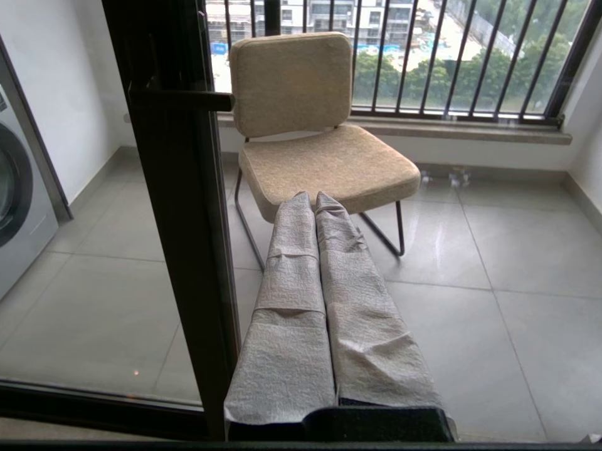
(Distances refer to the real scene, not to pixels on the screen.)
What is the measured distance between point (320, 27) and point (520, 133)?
1108 mm

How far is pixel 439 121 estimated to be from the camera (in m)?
2.143

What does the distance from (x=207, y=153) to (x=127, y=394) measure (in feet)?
3.316

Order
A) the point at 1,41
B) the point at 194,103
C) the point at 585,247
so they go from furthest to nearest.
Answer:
the point at 585,247
the point at 1,41
the point at 194,103

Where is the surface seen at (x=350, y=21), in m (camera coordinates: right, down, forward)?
(0.221, -0.940, 1.924)

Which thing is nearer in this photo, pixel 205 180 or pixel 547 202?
pixel 205 180

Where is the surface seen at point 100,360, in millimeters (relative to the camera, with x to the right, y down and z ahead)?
(-673, 454, 1321)

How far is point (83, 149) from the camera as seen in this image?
6.384 ft

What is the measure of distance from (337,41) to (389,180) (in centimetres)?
62.7

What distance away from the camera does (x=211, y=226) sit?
0.610m

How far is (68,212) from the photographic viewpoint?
72.22 inches

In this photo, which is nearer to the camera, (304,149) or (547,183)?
(304,149)

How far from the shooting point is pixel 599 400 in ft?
4.247

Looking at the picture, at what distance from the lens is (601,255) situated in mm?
1796

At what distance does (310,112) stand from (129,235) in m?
0.962

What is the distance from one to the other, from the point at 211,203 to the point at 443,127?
1.793 m

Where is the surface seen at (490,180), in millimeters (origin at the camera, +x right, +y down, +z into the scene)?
(976, -232, 2190)

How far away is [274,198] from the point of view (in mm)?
1344

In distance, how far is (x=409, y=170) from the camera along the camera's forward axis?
1538mm

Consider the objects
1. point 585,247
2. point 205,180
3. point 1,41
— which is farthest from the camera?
point 585,247

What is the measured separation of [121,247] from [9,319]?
48.6 centimetres

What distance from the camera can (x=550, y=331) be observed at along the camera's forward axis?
1492mm

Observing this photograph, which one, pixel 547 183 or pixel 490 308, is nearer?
pixel 490 308
